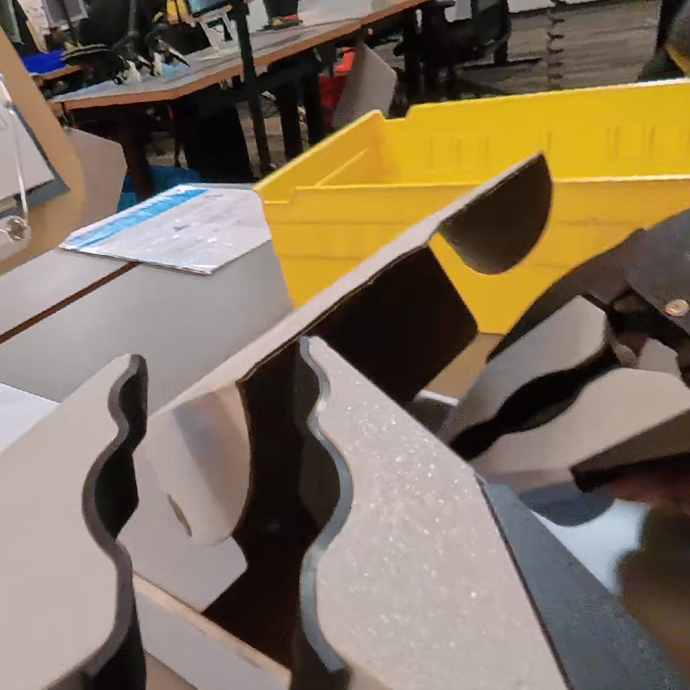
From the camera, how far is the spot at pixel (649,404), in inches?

8.8 inches

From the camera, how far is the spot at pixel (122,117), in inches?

100.8 inches

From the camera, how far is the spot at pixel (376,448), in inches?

4.1 inches

